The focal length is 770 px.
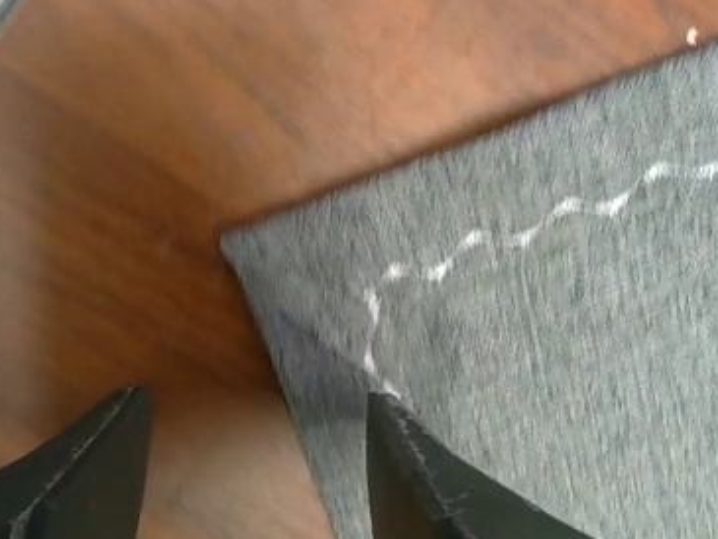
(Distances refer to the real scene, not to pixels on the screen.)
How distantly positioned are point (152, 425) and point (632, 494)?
10.9cm

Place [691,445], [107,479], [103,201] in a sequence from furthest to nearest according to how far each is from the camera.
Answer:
1. [691,445]
2. [103,201]
3. [107,479]

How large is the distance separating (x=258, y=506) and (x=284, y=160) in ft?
0.236

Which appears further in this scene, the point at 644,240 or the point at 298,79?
the point at 644,240

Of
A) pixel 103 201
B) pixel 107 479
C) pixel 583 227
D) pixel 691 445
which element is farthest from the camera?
pixel 691 445

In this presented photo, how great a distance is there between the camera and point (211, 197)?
14.0 cm

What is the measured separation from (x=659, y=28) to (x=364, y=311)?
0.078 meters

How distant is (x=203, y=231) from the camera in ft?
0.462

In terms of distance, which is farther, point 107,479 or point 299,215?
point 299,215

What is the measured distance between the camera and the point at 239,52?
134mm

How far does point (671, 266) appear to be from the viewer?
164mm

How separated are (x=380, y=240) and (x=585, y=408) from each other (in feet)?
0.199

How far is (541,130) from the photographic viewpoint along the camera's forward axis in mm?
149

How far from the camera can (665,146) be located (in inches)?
6.16

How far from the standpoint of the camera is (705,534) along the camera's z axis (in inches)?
7.28

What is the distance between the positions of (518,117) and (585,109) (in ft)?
0.042

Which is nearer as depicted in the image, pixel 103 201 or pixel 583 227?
pixel 103 201

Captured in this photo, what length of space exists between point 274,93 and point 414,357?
0.194 ft

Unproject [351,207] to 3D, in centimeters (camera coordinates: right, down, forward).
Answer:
(-0.2, -1.2, 14.5)

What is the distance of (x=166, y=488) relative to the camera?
0.500 feet

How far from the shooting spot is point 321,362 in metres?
0.153

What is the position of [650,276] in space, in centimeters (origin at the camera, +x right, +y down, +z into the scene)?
(6.0, 0.1, 16.4)

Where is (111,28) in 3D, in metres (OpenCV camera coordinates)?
(-0.042, -0.041, 0.129)
